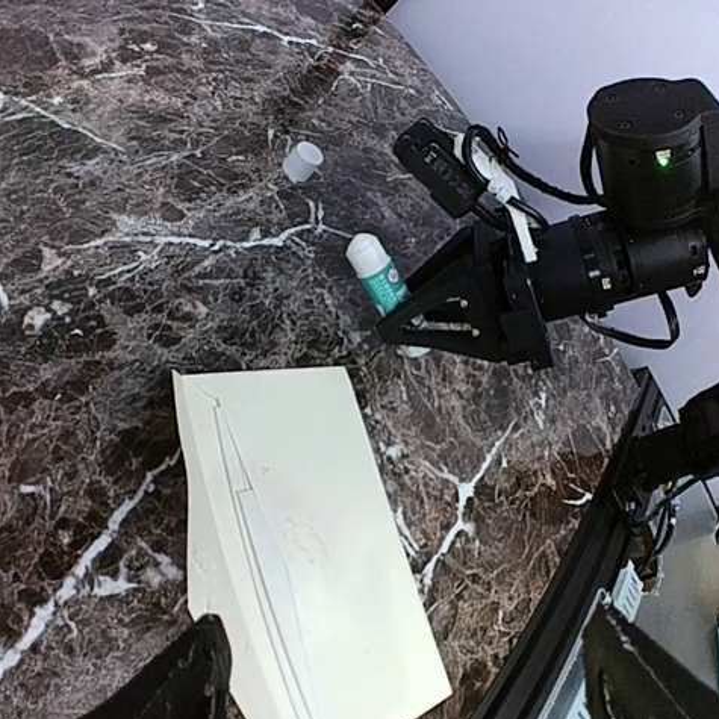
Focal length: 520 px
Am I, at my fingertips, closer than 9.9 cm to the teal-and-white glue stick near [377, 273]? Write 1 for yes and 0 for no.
0

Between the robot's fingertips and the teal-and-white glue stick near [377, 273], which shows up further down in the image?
the robot's fingertips

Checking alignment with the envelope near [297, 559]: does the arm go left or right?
left

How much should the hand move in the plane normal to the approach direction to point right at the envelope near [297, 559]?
left 5.4 cm, then down 10.4 cm

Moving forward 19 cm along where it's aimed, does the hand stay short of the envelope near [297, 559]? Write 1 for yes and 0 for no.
0

